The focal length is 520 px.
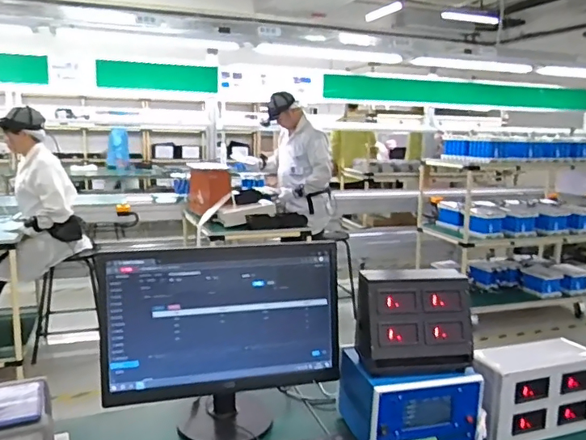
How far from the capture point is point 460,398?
2.953ft

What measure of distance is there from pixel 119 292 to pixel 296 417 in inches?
16.92

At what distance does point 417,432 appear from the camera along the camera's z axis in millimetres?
890

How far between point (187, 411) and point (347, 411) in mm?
305

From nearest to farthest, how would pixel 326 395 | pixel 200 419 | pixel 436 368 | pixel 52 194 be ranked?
1. pixel 436 368
2. pixel 200 419
3. pixel 326 395
4. pixel 52 194

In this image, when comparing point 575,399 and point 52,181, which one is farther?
point 52,181

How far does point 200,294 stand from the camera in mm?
937

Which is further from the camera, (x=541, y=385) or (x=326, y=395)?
(x=326, y=395)

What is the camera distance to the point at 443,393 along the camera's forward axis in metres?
0.893

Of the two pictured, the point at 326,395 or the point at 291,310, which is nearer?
the point at 291,310

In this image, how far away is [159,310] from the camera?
918mm

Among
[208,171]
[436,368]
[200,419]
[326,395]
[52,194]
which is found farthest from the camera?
[208,171]

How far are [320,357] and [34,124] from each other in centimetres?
223.6

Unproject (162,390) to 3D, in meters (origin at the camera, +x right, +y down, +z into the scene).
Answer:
(-0.234, 0.306, 0.927)

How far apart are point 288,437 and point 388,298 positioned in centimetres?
33.7

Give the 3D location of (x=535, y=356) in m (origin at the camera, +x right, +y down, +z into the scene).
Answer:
(0.495, 0.278, 1.049)

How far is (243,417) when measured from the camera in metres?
0.998

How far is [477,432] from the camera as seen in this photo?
0.906 meters

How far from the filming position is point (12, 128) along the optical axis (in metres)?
2.590

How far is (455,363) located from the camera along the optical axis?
2.994ft

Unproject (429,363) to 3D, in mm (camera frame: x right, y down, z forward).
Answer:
(238, 251, 898)

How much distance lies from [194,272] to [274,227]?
6.357ft

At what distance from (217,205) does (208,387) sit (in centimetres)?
195.9
